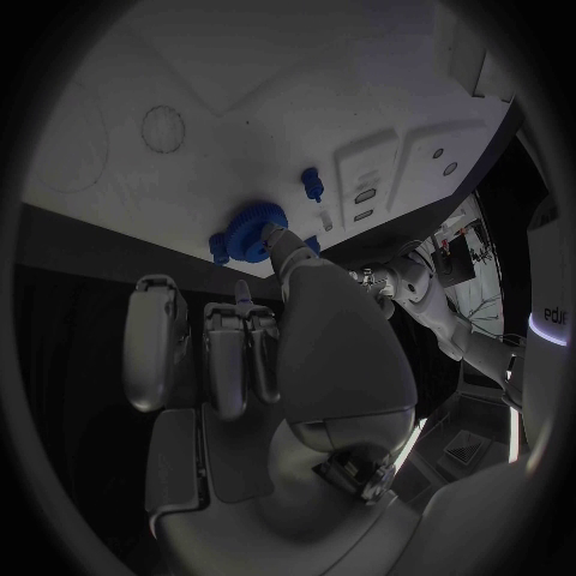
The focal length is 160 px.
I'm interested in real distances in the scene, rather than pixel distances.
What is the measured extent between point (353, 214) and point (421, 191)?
0.107 m

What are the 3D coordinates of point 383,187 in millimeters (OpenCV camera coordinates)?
(100, -80, 133)

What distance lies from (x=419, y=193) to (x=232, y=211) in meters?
0.231

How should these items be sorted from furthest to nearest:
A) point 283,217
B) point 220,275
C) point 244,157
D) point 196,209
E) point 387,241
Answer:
point 387,241 > point 220,275 > point 283,217 > point 196,209 > point 244,157

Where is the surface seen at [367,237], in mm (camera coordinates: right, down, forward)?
(157, -76, 274)

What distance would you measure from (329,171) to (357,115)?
0.143 feet

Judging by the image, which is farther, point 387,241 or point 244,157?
point 387,241

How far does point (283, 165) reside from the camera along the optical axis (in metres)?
0.100

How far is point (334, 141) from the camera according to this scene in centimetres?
9.0

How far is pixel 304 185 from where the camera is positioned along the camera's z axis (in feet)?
0.403

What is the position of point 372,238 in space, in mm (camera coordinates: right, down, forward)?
(175, -78, 287)

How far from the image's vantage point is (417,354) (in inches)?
38.28

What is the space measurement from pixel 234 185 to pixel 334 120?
0.248 feet

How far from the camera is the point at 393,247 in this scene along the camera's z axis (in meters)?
0.395

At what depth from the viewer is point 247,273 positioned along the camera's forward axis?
26.4 centimetres

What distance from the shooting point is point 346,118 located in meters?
0.075

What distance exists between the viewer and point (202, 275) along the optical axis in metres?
0.222

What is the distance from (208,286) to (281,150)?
23.5cm

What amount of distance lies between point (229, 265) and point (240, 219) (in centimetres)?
10.6

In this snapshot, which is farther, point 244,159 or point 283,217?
point 283,217

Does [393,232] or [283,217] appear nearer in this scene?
[283,217]

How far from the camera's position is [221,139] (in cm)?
7.1

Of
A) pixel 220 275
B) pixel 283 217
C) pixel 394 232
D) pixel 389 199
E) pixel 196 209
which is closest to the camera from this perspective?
pixel 196 209
